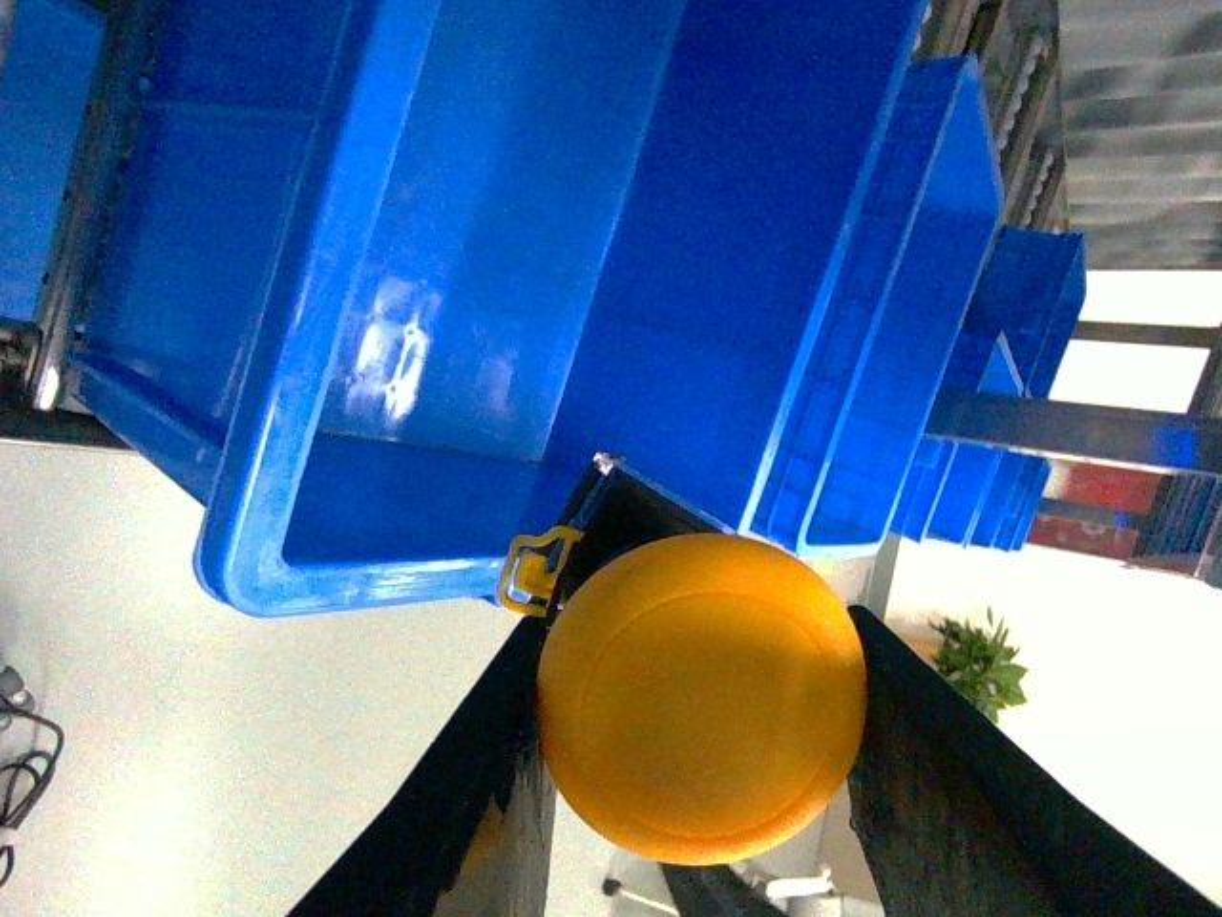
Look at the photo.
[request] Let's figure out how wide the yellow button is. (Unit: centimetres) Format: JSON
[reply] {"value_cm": 3.3}
